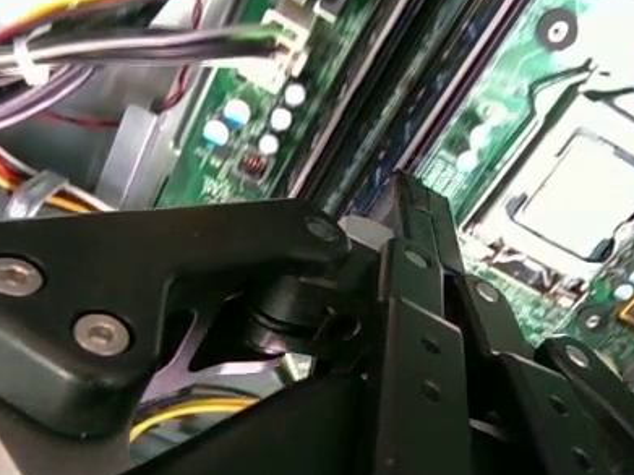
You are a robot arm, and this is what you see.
1. quick q: point (376,174) farther from cam than point (274,86)?
1. Yes
2. No
1.
2. Find the depth of point (273,0).
1. 171 millimeters
2. 266 millimeters
1.
3. Please determine how far apart point (376,174) and point (274,86) are.
1. 27 millimeters
2. 45 millimeters
3. 130 millimeters
4. 77 millimeters
2.
4. What's the camera's distance to point (415,124)?
1. 191 millimeters
2. 87 millimeters
1.
5. Quick one: depth of point (493,167)?
1. 135 millimeters
2. 90 millimeters
3. 202 millimeters
3.
6. Point (184,185) is how far from the camera?
1. 219 millimeters
2. 768 millimeters
3. 410 millimeters
4. 117 millimeters
1.
7. How far from point (326,154) is point (184,185)?
1. 54 millimeters
2. 112 millimeters
1.
